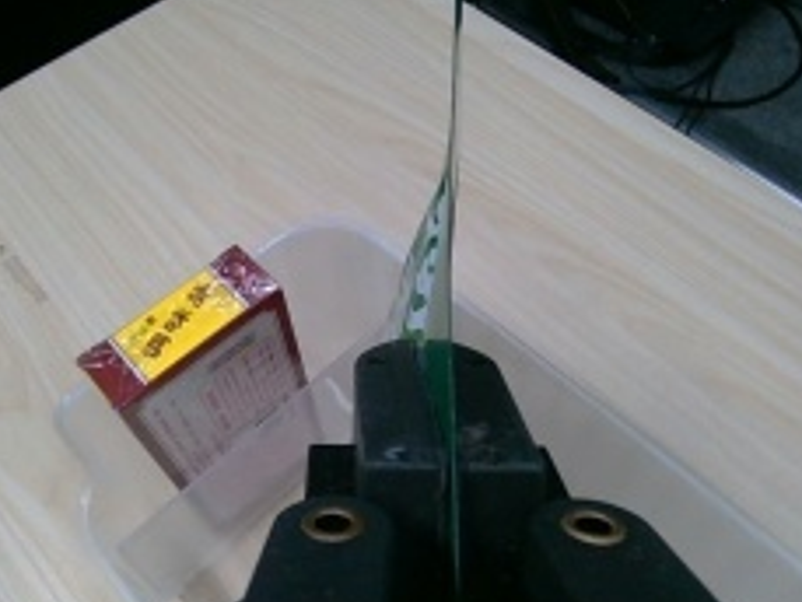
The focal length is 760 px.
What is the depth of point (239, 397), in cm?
24.9
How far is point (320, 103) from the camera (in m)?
0.446
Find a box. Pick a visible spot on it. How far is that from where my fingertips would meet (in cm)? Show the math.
Where the fingertips would meet: pixel (402, 387), depth ≈ 11.2 cm
Box: pixel (197, 369), depth ≈ 22.2 cm
Forward = object depth - fingertip depth = 22.2 - 11.2 = 11.0 cm
Right of the fingertips ≈ -5.1 cm
Down from the fingertips ≈ 0.1 cm
Distance = √(forward² + right² + down²) = √(11.0² + (-5.1)² + 0.1²) = 12.1 cm
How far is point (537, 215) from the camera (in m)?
0.388
